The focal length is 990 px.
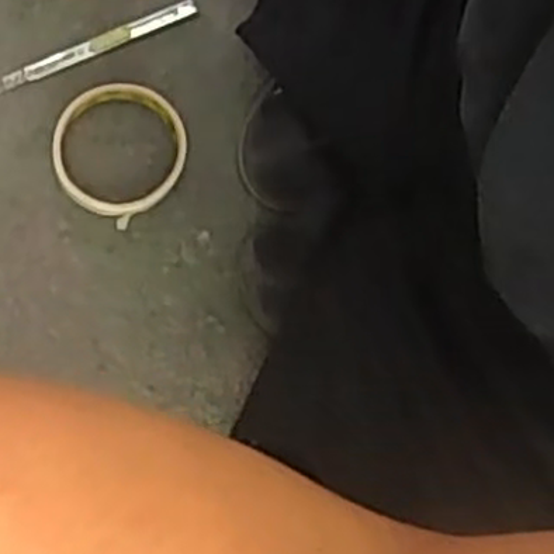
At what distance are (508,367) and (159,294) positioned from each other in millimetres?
240

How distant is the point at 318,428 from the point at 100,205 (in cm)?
19.2

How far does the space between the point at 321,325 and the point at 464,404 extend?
134mm

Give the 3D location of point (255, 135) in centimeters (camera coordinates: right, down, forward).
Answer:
(-1.4, -9.1, 63.7)

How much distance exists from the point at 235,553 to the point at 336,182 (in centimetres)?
39.9

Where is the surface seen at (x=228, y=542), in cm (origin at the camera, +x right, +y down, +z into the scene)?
(-1.3, 6.5, 25.4)

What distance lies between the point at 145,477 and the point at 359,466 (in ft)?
0.974

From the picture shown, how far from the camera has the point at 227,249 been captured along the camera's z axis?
648 mm

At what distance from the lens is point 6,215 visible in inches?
24.36

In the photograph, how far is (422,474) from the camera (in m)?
0.496

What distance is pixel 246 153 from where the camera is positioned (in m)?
0.635

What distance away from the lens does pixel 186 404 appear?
62.9cm

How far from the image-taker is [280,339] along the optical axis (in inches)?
24.06

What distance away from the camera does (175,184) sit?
0.632 metres

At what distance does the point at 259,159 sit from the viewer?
25.01 inches

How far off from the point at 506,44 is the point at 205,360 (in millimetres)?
307

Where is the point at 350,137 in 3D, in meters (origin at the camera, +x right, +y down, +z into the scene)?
(0.045, -0.087, 0.617)

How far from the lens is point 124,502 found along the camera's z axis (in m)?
0.242
